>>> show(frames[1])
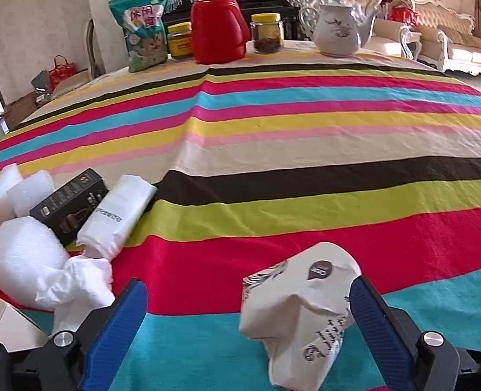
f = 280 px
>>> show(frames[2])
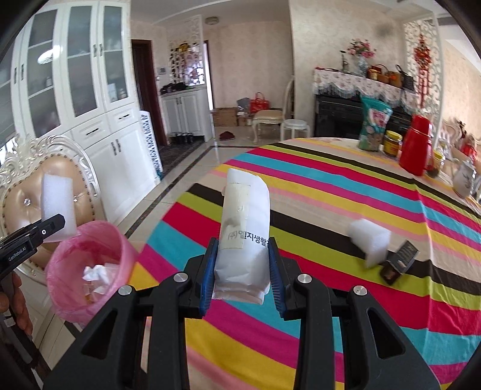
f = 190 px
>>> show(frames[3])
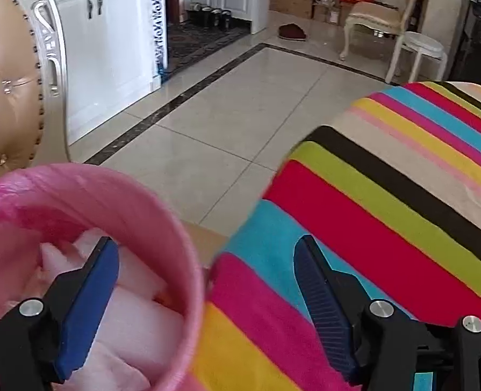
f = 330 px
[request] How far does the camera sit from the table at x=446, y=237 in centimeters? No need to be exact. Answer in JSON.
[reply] {"value_cm": 30}
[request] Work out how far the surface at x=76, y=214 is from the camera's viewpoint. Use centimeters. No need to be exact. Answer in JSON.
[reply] {"value_cm": 30}
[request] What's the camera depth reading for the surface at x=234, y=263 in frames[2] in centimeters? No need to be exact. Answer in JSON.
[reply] {"value_cm": 10}
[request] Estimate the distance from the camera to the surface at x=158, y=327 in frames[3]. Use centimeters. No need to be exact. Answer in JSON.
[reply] {"value_cm": 23}
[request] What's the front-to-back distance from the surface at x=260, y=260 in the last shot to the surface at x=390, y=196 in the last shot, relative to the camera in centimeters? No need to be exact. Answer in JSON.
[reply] {"value_cm": 6}
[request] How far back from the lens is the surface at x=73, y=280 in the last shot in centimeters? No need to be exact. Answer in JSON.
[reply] {"value_cm": 9}
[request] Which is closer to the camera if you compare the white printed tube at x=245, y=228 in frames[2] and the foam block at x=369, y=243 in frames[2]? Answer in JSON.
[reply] {"value": "white printed tube"}
